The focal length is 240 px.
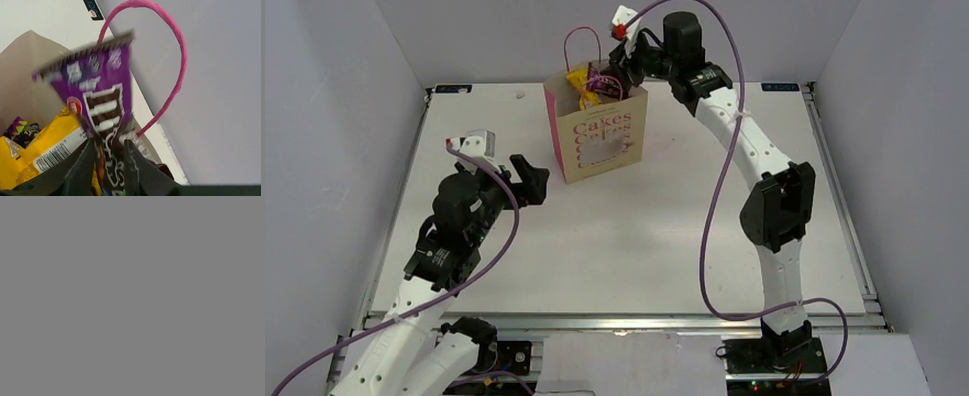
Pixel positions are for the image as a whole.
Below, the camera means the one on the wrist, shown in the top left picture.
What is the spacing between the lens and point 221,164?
16.74 inches

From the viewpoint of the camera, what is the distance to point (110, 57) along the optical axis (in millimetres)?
113

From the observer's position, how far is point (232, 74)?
1.244ft

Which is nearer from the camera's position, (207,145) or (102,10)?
(207,145)

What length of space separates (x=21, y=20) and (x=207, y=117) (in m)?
0.47

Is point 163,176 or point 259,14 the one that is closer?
point 163,176

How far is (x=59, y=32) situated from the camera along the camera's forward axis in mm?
587

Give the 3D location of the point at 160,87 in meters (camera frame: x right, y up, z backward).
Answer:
(0.067, 0.023, -0.540)

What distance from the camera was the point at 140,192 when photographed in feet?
0.24

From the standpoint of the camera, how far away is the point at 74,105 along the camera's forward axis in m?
0.12

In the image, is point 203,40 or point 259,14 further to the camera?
point 203,40

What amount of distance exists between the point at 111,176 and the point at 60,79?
6.4 centimetres

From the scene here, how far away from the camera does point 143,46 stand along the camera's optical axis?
566 mm

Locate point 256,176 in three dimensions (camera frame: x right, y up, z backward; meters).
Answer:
(0.199, -0.125, -0.369)

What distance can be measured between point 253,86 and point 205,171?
198mm

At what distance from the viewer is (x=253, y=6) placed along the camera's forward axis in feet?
1.11

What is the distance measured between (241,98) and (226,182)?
16.2 cm
